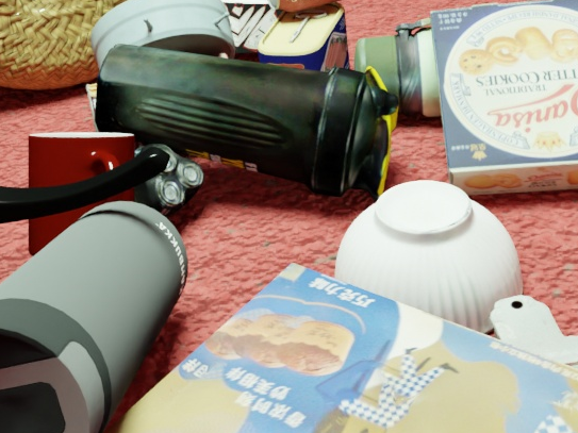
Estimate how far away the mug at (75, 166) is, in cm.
66.7
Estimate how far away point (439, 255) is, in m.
0.58
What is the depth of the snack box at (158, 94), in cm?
82.5
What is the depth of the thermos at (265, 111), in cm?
73.4
